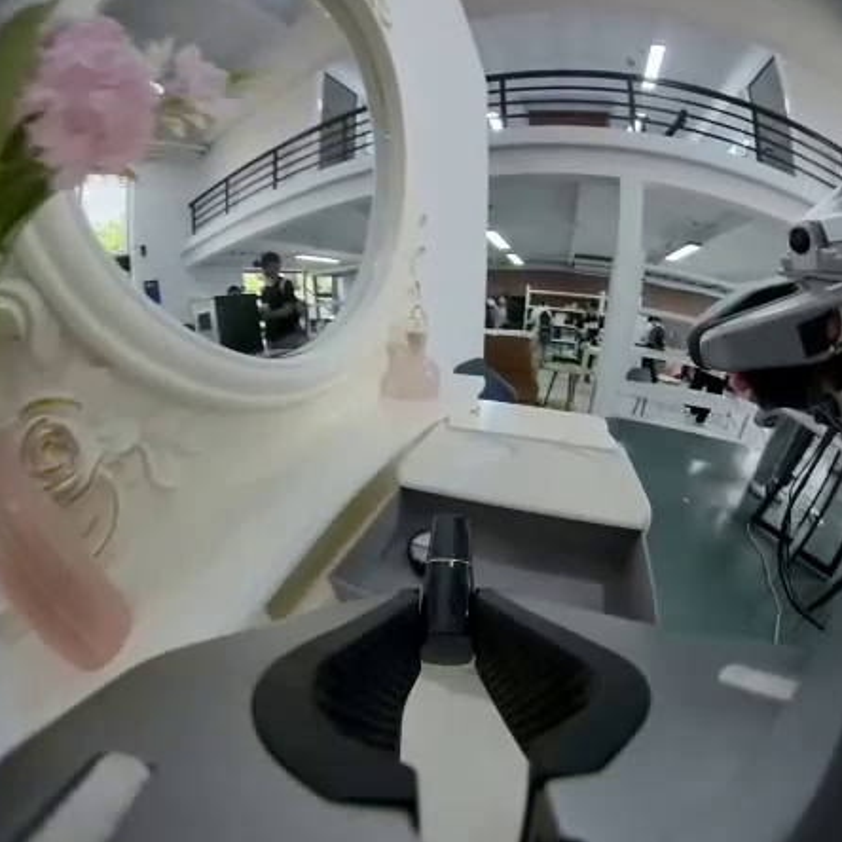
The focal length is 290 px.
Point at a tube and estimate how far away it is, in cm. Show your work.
Position in the image: (448, 583)
Endpoints: (421, 589), (473, 589)
Apparent size = 473 - 421 = 52 px
True size ~ 1.9 cm
Distance = focal length * true size / apparent size = 290 * 1.9 / 52 = 10.6 cm
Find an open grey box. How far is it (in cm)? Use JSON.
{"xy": [590, 571], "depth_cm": 25.3}
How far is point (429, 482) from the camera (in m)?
0.280
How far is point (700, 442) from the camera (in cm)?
241.5
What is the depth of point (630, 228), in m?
1.801
